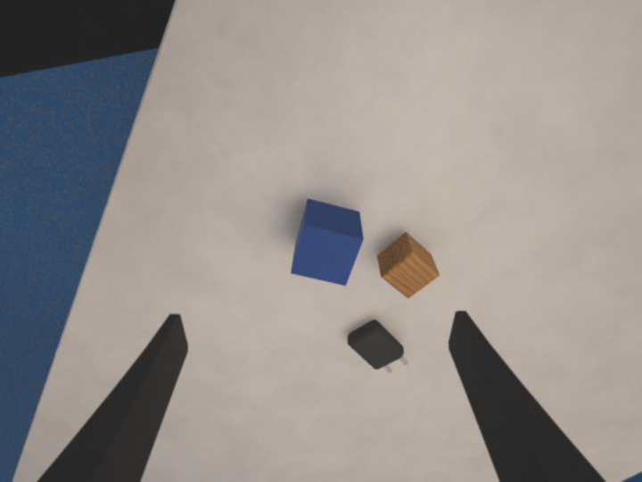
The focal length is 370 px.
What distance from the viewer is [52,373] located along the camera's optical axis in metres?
0.406

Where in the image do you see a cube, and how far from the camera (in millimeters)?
[327, 243], 261 millimeters

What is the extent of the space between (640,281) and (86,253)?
1.298m

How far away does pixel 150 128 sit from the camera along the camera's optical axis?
26.5 centimetres

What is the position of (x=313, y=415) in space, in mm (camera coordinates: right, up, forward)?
(-9, -203, 433)

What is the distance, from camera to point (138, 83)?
35.02 inches

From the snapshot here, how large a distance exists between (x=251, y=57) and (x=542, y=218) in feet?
0.814

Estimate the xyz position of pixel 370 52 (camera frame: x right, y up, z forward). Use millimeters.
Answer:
(31, 120, 237)

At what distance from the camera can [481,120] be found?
25.6 cm

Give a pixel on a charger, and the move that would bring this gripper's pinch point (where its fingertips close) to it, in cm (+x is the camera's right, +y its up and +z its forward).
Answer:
[376,345], offset (5.3, -6.8, 21.9)

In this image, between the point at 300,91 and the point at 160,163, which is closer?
the point at 300,91

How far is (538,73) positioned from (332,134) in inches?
5.45

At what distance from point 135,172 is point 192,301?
0.419 feet

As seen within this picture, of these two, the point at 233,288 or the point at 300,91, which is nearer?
the point at 300,91

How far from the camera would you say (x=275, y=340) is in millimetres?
371

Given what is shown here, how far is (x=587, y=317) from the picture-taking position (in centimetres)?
34.6

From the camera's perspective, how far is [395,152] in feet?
0.884

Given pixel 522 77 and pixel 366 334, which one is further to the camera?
pixel 366 334

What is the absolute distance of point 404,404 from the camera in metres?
0.419
